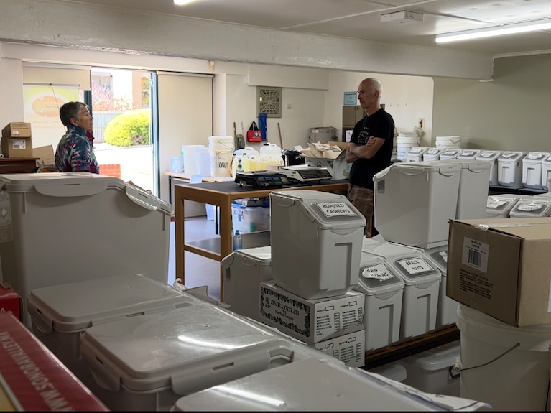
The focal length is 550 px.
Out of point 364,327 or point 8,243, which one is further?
point 364,327

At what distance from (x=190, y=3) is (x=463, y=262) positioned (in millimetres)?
2785

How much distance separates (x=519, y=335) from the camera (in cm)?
189

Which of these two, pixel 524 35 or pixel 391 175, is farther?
pixel 524 35

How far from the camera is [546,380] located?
190 cm

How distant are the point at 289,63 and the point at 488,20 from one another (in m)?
1.73

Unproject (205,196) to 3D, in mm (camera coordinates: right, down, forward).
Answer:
(-540, -78, 4276)

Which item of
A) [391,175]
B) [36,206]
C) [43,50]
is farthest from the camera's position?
[43,50]

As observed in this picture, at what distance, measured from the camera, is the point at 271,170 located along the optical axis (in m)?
5.09

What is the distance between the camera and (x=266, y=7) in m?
4.01

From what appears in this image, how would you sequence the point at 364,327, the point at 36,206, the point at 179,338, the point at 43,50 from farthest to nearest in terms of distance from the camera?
the point at 43,50
the point at 364,327
the point at 36,206
the point at 179,338

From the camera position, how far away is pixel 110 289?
1417mm

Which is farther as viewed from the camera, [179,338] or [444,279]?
[444,279]

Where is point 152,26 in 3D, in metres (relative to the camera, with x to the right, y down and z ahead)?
(-0.95, -1.40, 4.28)

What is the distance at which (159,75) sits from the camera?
8.17 m

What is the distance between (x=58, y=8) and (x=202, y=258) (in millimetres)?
3190

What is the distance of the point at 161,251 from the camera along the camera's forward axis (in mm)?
1990

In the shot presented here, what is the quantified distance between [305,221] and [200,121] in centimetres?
658

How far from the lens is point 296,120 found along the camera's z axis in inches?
373

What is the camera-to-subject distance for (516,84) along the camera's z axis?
681cm

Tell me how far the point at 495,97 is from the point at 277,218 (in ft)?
17.9

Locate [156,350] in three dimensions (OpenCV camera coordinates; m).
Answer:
(-0.22, 0.27, 1.02)

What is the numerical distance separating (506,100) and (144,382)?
6.97 m
